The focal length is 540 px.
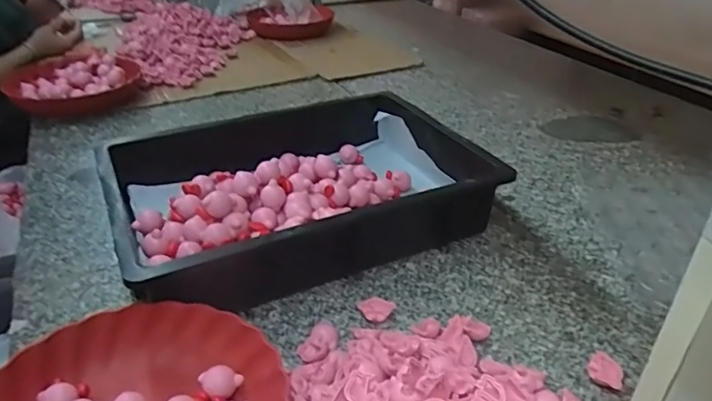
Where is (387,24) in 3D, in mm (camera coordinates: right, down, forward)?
(91, -509, 1560)

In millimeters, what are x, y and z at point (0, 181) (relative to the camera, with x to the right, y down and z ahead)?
(-747, -39, 1131)

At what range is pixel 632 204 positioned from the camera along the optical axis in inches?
28.51

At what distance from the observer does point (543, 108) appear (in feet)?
3.30

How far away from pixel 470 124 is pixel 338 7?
0.87 meters

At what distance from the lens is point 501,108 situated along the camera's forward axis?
1013mm

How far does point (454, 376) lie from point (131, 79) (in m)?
0.85

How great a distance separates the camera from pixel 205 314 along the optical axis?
49.9 centimetres

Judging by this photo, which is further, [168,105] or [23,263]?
[168,105]

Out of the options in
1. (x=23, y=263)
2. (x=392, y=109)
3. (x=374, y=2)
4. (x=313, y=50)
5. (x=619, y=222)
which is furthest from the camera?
(x=374, y=2)

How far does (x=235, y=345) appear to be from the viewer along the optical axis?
1.596 ft

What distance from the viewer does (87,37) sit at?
1.27 metres

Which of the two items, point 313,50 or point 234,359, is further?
point 313,50

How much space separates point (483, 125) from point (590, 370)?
1.809ft

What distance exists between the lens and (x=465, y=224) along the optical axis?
0.66 meters

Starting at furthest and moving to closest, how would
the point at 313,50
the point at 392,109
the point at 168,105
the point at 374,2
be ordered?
the point at 374,2 > the point at 313,50 > the point at 168,105 > the point at 392,109

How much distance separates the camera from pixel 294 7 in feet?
4.28

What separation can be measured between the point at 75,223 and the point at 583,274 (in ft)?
2.04

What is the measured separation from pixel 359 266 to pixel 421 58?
30.20 inches

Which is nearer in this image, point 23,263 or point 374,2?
point 23,263

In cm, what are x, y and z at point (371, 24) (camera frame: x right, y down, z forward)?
(4.5, -50.4, 154.5)

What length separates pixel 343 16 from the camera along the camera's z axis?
1594 mm

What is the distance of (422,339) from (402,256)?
0.16 meters
